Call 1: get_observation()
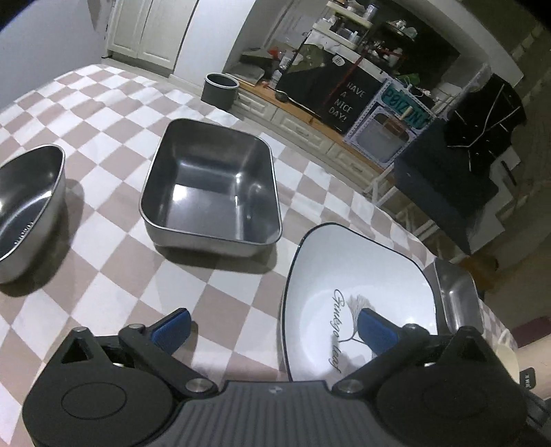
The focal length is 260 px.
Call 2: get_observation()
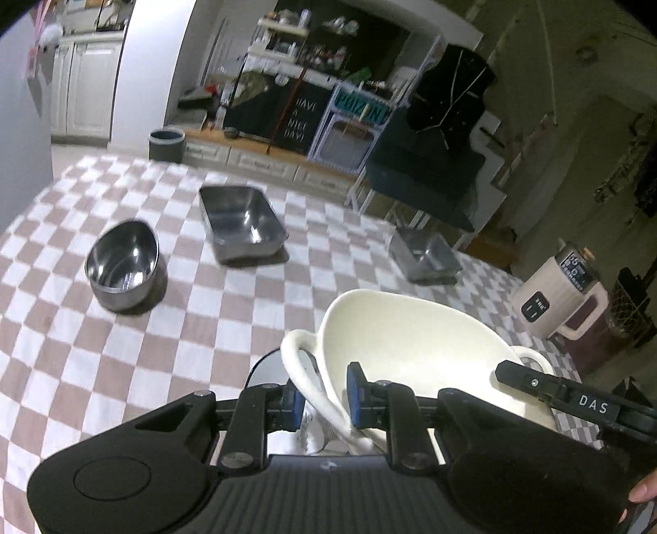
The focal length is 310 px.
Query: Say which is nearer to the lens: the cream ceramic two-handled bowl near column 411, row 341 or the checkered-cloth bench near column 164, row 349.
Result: the cream ceramic two-handled bowl
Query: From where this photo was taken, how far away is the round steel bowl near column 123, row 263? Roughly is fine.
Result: 12 inches
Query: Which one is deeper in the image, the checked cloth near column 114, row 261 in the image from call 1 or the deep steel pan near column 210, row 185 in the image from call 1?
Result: the deep steel pan
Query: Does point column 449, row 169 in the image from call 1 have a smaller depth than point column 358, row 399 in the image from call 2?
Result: no
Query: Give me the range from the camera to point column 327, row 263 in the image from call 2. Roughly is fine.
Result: 18 inches
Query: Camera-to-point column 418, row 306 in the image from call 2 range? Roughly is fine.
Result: 8 inches
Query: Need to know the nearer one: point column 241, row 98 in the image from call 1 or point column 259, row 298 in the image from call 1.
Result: point column 259, row 298 in the image from call 1
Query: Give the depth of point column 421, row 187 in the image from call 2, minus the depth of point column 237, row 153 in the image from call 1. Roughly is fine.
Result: 66 inches
